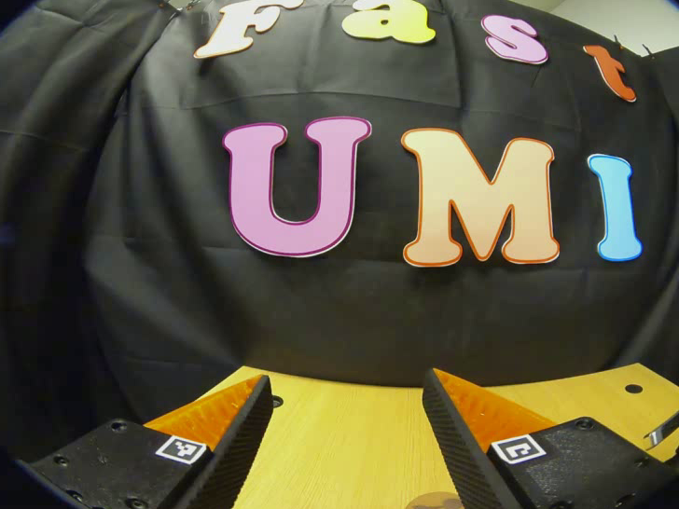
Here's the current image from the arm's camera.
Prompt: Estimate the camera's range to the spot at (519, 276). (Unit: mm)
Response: ~598mm

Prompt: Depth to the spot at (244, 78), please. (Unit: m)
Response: ~0.63m

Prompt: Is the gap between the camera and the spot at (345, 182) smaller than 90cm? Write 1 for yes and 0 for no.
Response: 1

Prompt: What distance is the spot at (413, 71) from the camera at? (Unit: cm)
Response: ~58cm

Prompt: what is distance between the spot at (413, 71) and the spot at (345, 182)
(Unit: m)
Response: ~0.36m

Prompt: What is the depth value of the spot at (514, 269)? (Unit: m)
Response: ~0.60m

